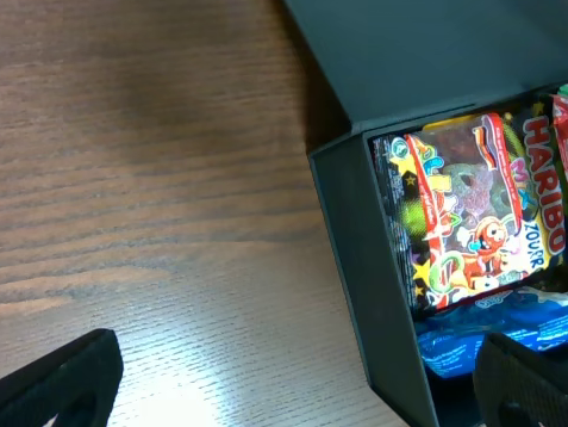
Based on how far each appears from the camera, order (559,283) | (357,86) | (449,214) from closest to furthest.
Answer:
(357,86), (449,214), (559,283)

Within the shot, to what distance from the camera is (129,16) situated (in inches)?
9.69

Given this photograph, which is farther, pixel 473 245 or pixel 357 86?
pixel 473 245

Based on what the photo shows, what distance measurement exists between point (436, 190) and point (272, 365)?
161 mm

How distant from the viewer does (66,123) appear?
23.8 centimetres

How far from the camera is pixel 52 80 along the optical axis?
0.236 meters

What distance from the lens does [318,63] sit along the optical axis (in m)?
0.213

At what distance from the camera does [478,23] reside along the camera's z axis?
0.798 ft

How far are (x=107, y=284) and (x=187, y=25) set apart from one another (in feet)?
0.572

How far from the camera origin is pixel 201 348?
10.16 inches

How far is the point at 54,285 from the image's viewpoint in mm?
236

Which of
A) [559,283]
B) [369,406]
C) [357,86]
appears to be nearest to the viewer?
[357,86]

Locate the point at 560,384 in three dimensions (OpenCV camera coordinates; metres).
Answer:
(0.048, 0.030, 0.065)

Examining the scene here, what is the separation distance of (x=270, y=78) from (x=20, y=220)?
18.0 cm

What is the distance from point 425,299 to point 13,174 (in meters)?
0.261

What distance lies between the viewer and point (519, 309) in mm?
243

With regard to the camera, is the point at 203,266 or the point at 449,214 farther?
the point at 203,266

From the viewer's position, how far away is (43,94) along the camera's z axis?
23.5cm

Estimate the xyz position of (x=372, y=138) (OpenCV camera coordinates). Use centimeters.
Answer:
(5.3, -4.5, 23.1)

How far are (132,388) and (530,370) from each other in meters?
0.241

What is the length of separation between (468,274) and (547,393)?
0.613 feet

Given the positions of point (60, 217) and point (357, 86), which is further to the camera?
point (60, 217)

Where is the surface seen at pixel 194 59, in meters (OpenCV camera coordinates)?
(-0.059, -0.102, 0.256)
